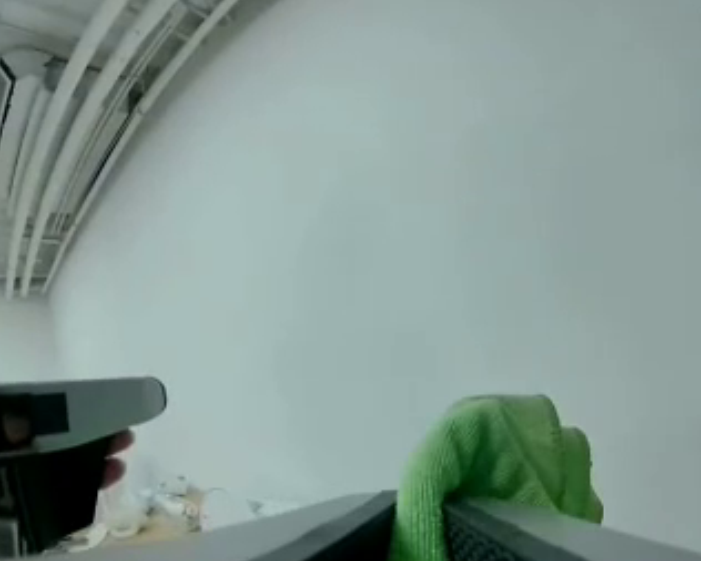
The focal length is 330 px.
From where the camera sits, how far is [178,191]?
1.476 m

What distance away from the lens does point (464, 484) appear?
0.091 m

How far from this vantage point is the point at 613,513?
44.5 cm

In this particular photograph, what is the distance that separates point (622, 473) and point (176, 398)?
5.440 feet

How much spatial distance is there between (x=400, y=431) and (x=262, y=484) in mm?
641

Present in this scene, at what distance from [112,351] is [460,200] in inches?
89.67

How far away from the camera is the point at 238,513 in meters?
0.814

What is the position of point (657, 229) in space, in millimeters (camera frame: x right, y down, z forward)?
(560, -119, 467)

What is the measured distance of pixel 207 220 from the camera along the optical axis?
1302 millimetres

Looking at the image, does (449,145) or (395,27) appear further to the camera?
(395,27)

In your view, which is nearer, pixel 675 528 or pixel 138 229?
pixel 675 528

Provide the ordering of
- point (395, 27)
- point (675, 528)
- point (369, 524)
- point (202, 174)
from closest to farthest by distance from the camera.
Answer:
point (369, 524) → point (675, 528) → point (395, 27) → point (202, 174)

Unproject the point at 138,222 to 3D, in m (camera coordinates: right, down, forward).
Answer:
(-1.142, -0.330, 1.743)

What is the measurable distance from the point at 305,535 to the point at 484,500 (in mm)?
58

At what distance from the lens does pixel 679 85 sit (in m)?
0.442

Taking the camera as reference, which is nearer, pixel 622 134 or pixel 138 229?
pixel 622 134

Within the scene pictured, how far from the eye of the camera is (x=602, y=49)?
0.541 m

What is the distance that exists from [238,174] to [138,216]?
3.037 feet

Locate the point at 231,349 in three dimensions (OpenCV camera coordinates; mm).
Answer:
(-424, 233, 1170)

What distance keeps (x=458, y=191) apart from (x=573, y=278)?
12.32 inches

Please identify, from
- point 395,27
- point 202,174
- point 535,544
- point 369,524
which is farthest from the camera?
point 202,174

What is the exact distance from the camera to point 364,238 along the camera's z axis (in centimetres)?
85.7

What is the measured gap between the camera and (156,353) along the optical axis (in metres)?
1.552
